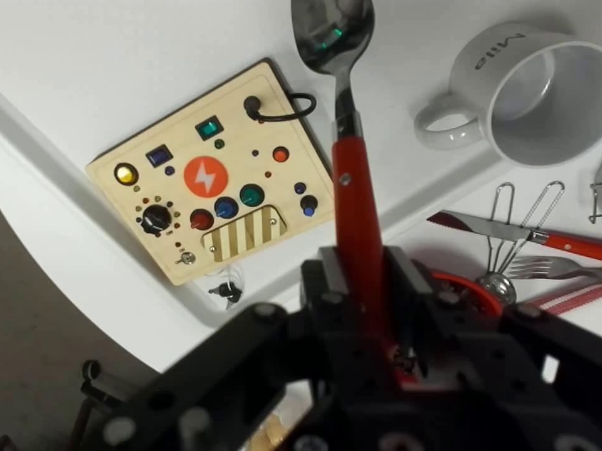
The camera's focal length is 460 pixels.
- Is the spot at 435,46 further back in the scene than the spot at 408,351? Return a boolean.
- True
- How much farther into the scene does the spot at 395,79 lie than the spot at 476,346? (Unit: inches) A rough figure will do. Write numbers in words.
- Eleven inches.
- Please determine whether the spot at 48,295 is closer to the camera than the spot at 88,111. Return a boolean.
- False
- Estimate the distance that separates the spot at 48,295 and the spot at 88,111. (Unit: inches) A rough figure will do. Write numbers in words.
- Fifty-six inches.
